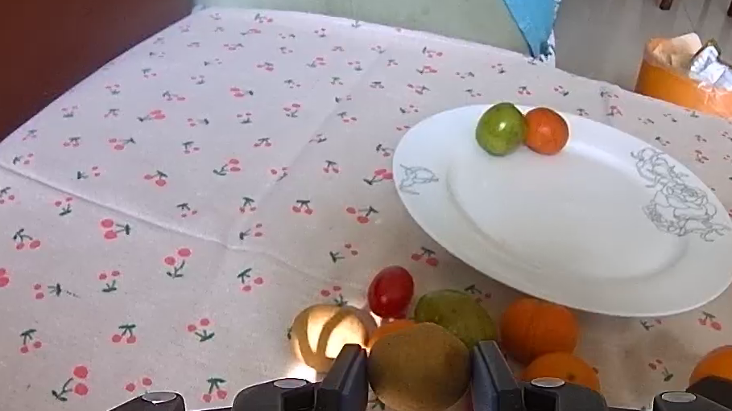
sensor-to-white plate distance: 13.2 inches
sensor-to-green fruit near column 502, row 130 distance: 14.2 inches
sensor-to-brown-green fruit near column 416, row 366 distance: 5.5 inches
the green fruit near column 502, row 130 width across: 1.3 inches
